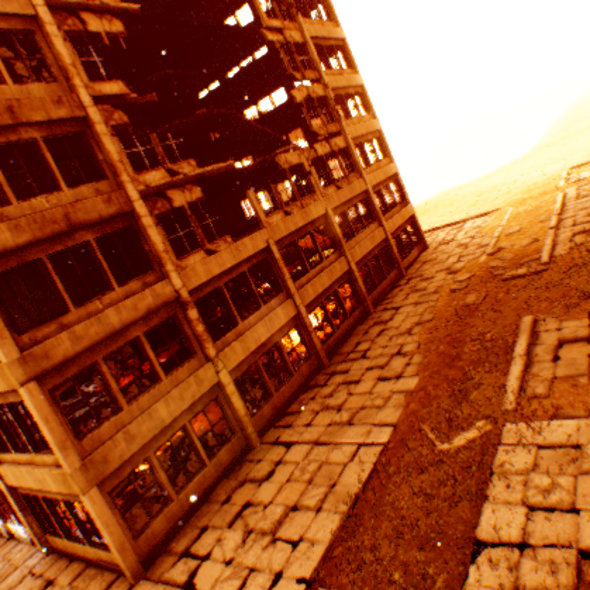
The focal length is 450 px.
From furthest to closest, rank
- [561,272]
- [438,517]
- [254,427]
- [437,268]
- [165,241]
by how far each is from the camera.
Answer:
1. [437,268]
2. [561,272]
3. [254,427]
4. [165,241]
5. [438,517]

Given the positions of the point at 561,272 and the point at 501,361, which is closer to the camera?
the point at 501,361

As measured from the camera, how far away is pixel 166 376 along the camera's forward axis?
45.1ft

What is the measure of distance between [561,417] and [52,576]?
14467 mm

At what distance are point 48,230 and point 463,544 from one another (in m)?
11.8

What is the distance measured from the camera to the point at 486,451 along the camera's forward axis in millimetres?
10375

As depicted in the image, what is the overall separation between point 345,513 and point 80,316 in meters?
8.16

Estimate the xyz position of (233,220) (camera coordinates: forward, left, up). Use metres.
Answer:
(30.92, 4.23, 5.25)

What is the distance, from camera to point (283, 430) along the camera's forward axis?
51.8ft

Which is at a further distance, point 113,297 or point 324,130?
point 324,130

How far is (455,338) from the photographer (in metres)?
16.2

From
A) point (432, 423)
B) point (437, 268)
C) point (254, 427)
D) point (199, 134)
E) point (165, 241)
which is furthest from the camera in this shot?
point (437, 268)

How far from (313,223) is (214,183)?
4.84m

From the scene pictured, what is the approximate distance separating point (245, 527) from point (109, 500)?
3495 mm

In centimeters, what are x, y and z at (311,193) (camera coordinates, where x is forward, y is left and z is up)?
(2144, -85, 496)

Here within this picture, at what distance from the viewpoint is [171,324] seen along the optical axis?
25.6m

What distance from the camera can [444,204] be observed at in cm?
5042

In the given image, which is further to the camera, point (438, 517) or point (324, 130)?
point (324, 130)

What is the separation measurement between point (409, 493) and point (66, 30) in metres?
15.8

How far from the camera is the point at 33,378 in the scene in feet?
35.7

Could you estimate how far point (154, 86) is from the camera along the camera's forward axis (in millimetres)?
22368

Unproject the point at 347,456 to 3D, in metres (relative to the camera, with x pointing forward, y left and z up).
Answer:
(12.79, -1.47, -4.42)

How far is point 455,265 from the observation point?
962 inches
